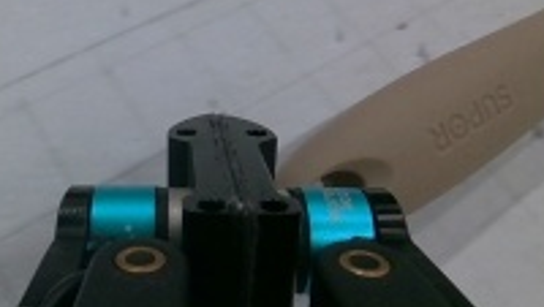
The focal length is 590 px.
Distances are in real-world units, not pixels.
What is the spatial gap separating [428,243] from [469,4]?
0.240 ft

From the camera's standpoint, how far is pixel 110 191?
8.4 centimetres

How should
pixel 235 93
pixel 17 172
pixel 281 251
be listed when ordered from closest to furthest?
pixel 281 251, pixel 17 172, pixel 235 93

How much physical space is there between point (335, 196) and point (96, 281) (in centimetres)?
3.7

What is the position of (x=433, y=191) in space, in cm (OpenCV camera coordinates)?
(2.8, 0.7, 11.2)

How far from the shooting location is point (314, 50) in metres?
0.144

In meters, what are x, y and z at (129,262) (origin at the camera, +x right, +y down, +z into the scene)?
(-0.017, 0.013, 0.071)

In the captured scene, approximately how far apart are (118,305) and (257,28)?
0.094 metres

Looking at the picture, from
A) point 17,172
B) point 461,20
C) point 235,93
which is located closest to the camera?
point 17,172

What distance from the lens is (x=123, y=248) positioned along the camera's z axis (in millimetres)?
72

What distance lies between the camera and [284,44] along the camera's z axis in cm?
14.2

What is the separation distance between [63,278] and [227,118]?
0.138 ft

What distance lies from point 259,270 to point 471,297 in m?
0.060

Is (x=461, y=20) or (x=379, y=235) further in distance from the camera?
(x=461, y=20)

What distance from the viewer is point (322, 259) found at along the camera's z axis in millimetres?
75

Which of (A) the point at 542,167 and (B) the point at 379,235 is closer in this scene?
(B) the point at 379,235

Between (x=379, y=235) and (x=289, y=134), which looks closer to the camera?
(x=379, y=235)

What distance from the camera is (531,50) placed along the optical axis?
0.428ft

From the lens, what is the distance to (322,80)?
14.0 cm

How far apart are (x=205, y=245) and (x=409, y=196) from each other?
0.142 ft

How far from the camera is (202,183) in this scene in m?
0.084

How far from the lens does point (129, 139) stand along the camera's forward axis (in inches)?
4.72

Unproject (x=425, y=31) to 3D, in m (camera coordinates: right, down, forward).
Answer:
(0.037, -0.031, 0.156)
